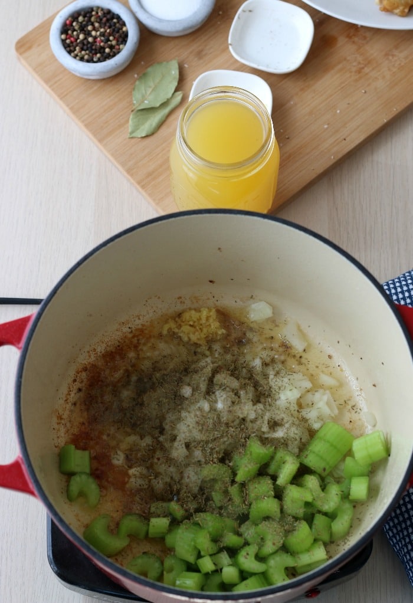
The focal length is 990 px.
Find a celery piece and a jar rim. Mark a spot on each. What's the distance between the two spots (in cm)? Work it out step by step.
Celery piece: at (327, 448), depth ≈ 70.4 cm
Jar rim: at (225, 97), depth ≈ 77.4 cm
Offset in the image plane ≈ 27.3 cm
Depth offset = 77.4 - 70.4 = 7.0 cm
Distance = sqrt(offset in the image plane^2 + depth offset^2) = sqrt(27.3^2 + 7.0^2) = 28.2 cm
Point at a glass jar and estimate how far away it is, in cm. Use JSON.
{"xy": [224, 153], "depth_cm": 76.9}
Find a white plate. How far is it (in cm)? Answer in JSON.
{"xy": [234, 81], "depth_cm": 83.7}
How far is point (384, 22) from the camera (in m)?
0.85
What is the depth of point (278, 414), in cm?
72.9
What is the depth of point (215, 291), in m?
0.79
